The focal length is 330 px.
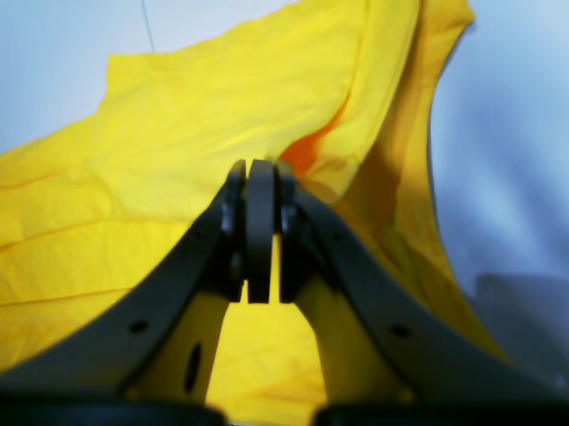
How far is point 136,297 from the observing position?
6.4cm

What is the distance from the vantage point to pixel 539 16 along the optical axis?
0.16 m

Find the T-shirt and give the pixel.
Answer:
(154, 148)

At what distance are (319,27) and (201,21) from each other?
0.309ft

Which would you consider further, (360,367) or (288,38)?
(288,38)

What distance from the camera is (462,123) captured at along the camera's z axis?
0.18 metres

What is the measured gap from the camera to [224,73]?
0.757 ft

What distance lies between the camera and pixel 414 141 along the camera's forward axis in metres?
0.19

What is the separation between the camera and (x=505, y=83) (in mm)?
170

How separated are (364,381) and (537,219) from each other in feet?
0.52

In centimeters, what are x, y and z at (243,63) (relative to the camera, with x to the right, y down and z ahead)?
(-2.9, -10.5, 22.6)

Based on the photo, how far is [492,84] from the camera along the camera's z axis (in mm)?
173

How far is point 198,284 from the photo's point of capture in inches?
2.72

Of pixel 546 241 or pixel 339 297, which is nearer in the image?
pixel 339 297

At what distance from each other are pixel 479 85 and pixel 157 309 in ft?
0.63

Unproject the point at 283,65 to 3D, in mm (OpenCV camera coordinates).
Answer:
(-1, -98, 216)

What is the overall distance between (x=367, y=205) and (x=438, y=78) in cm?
8.2

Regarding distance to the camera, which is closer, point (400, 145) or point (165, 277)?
point (165, 277)
